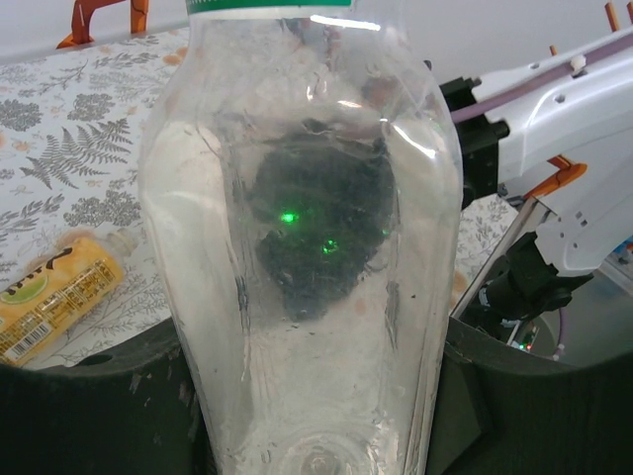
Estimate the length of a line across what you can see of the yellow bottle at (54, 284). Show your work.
Actual size ≈ 6.0 cm
Opposite edges: (39, 266), (80, 317)
Apparent size = √((80 − 39)² + (317 − 266)²) = 65 px
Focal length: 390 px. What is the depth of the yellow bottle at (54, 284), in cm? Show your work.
Depth = focal length × actual size ÷ apparent size = 390 × 6.0 ÷ 65 = 36.0 cm
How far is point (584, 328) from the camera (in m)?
0.613
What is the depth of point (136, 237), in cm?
46.8
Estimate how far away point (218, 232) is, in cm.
7.4
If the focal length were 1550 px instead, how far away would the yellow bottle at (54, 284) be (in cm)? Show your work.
Depth = focal length × actual size ÷ apparent size = 1550 × 6.0 ÷ 65 = 143.1 cm
